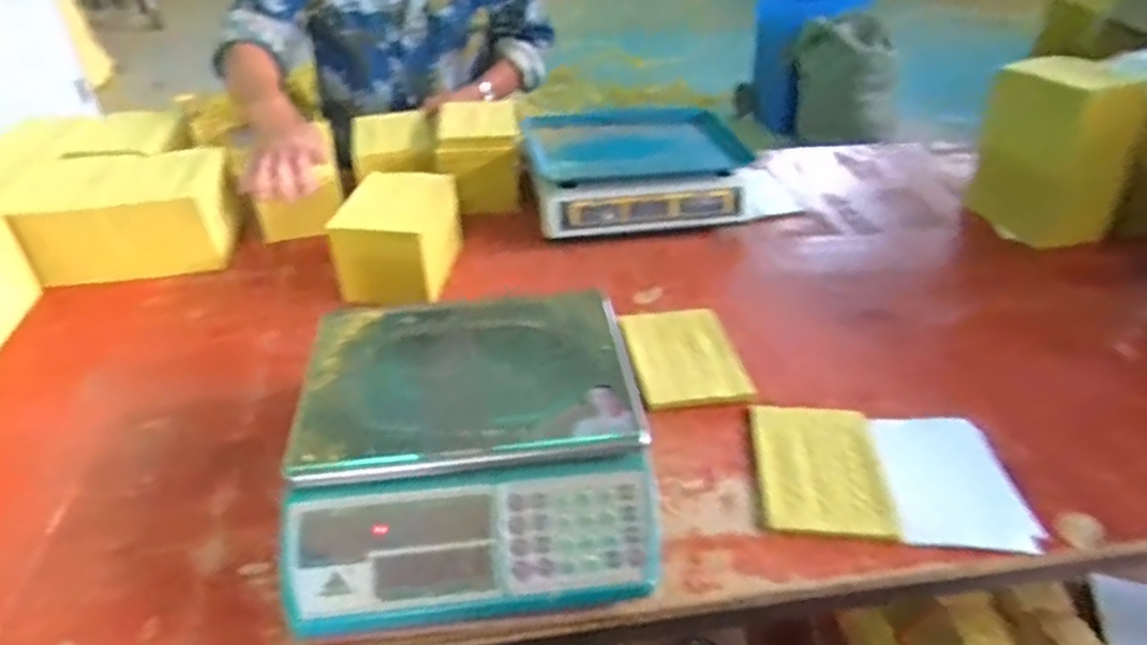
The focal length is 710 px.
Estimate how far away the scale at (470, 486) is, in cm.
65.0
